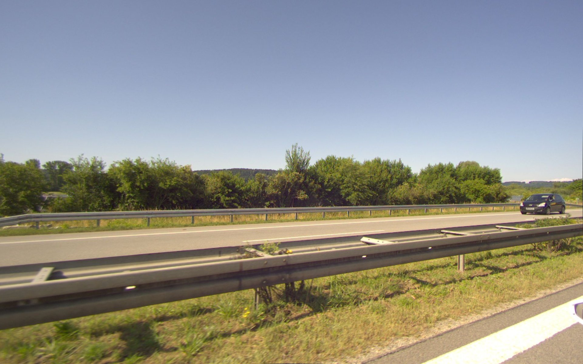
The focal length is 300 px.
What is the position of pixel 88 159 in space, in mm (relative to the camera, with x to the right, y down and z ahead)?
(-13983, -1625, 20358)

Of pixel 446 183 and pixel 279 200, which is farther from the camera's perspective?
pixel 446 183

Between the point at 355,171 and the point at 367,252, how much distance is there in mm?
28644

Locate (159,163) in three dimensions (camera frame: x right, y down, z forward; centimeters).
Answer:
(-1027, -153, 2290)

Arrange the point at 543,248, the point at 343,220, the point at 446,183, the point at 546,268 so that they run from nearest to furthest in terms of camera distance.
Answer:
the point at 546,268, the point at 543,248, the point at 343,220, the point at 446,183

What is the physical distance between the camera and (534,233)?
631 centimetres

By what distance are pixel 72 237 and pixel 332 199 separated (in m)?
26.2

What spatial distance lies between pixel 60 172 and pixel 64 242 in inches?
578

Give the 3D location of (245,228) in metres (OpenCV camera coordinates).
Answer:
(-2.00, 1.77, 12.35)

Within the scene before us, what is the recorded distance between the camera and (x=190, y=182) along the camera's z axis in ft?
81.0

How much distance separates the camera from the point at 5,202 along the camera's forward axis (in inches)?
764

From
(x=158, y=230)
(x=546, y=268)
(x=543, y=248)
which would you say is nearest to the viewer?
(x=546, y=268)

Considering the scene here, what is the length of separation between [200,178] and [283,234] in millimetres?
17847

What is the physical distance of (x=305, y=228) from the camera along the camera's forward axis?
12198 millimetres

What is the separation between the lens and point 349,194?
31.4 metres

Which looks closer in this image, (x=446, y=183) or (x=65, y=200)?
(x=65, y=200)

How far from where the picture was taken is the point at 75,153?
67.2ft

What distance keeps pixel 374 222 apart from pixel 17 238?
554 inches

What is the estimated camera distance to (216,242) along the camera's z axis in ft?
28.6

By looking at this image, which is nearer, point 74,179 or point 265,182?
point 74,179

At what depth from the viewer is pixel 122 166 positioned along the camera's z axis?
20379 mm

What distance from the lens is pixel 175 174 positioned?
23.8 meters

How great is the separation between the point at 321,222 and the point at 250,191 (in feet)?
40.1
